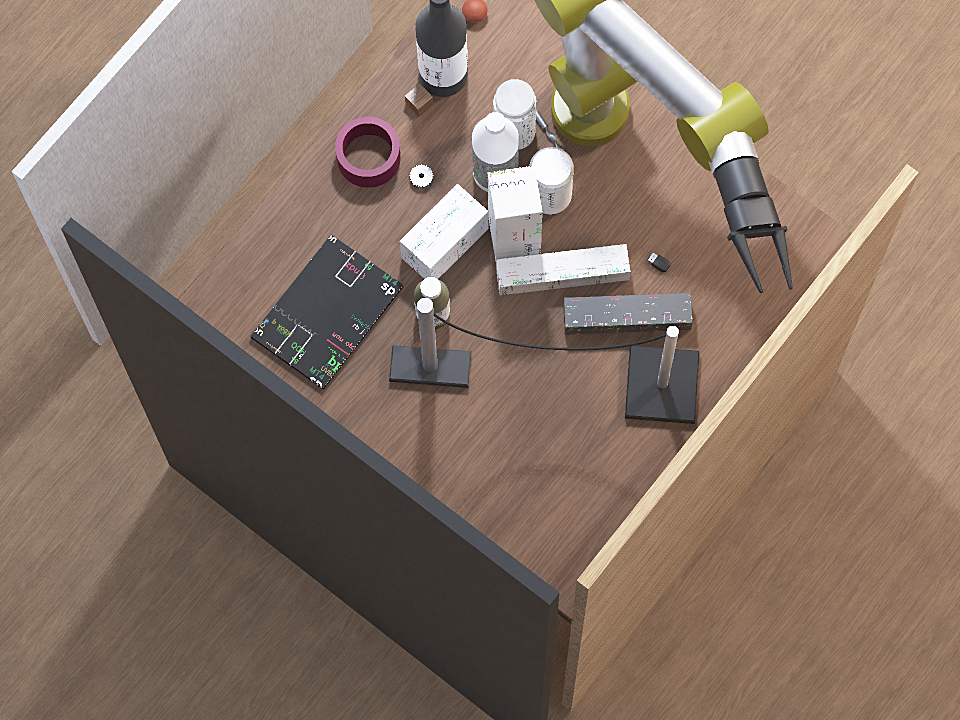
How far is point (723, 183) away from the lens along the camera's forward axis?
3.98 metres

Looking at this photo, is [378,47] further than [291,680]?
Yes

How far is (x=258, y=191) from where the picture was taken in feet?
16.26

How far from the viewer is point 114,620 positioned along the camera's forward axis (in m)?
4.74

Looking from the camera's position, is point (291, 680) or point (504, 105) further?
point (291, 680)

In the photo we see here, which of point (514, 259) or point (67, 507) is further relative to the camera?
point (67, 507)

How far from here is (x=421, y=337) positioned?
4001 mm

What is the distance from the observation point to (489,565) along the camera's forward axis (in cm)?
353.6

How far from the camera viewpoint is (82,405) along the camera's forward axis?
190.72 inches

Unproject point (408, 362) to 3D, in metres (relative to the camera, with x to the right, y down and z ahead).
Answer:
(-0.107, 0.004, 4.161)

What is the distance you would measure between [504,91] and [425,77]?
0.530 feet

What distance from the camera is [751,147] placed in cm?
399.3

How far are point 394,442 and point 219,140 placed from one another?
81.7cm

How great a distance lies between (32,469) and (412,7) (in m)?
1.08

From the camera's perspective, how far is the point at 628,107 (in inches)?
167.61

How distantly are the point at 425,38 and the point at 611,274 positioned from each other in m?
0.45

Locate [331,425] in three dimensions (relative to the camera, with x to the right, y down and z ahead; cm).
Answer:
(-19.0, 8.4, 354.8)
